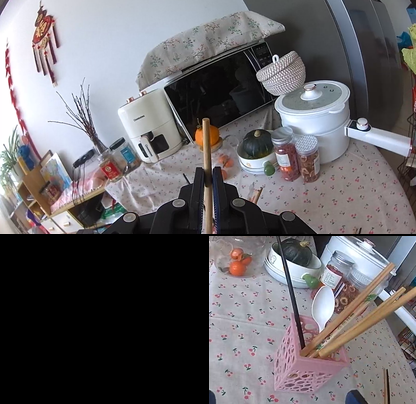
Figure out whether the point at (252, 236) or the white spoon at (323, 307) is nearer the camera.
The white spoon at (323, 307)
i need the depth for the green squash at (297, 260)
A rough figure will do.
About 428 millimeters
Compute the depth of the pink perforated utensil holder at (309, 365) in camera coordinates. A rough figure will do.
About 197 millimeters
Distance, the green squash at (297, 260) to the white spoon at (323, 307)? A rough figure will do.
About 241 millimeters
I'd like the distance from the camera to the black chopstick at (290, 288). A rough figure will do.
About 216 millimeters
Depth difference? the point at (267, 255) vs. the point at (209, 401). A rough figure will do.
About 355 millimeters
